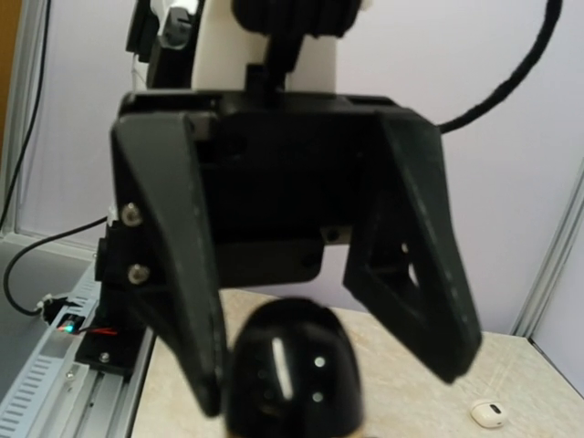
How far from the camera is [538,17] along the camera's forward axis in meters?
0.724

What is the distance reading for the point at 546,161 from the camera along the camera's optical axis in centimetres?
81.9

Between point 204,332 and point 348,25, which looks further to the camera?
point 348,25

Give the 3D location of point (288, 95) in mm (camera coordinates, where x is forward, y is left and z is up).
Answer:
(157, 0, 42)

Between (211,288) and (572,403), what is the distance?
2.651 feet

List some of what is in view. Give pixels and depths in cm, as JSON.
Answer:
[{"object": "white bud", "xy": [488, 412], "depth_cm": 56.8}]

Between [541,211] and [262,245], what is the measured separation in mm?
864

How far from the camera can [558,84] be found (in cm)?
76.9

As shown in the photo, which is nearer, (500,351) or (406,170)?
(406,170)

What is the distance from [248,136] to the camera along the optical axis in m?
0.138

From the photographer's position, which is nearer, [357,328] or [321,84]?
[321,84]

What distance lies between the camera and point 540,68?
75.6 centimetres

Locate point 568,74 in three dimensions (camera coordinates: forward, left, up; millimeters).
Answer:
(765, -522, 269)

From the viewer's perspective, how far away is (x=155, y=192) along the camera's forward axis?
10.6 centimetres

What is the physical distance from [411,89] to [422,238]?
0.685m

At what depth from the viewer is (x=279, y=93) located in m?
0.157

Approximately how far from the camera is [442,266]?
111mm

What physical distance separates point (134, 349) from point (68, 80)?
0.437 meters
